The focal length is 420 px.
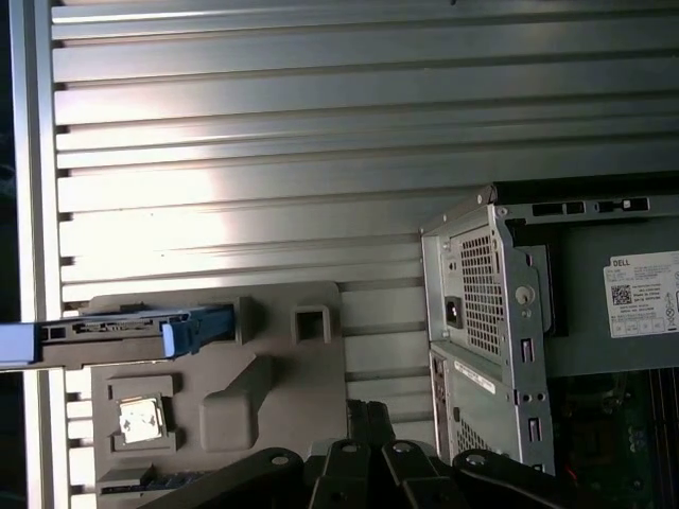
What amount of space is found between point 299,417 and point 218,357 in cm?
8.7

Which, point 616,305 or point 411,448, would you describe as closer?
point 411,448

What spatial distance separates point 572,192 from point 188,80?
1.096 feet

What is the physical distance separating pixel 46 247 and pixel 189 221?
0.424 feet

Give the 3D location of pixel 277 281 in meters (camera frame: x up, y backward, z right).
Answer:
(-0.019, -0.373, -0.055)

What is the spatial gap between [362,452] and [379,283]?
269mm

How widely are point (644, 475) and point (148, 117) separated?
0.54 metres

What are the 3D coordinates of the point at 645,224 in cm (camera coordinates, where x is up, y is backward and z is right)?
(1.9, -22.1, 16.3)

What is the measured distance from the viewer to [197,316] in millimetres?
248

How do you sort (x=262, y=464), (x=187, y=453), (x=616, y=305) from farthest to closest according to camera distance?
(x=187, y=453), (x=616, y=305), (x=262, y=464)

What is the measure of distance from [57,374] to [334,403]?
0.24m

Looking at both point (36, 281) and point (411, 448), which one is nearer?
point (411, 448)

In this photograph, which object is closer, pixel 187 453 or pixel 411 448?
pixel 411 448

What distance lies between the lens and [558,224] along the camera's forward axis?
211mm

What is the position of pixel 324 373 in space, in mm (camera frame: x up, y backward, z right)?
(-99, -366, -13)

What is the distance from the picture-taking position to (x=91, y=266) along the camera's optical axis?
371 mm

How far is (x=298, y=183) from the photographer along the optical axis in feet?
1.24

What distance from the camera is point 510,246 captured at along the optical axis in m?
0.20

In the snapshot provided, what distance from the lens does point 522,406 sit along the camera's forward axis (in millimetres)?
200

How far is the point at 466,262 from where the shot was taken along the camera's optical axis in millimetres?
304

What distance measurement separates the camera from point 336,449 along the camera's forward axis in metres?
0.11

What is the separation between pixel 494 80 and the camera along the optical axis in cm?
38.7

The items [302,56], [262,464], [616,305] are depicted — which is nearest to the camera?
[262,464]
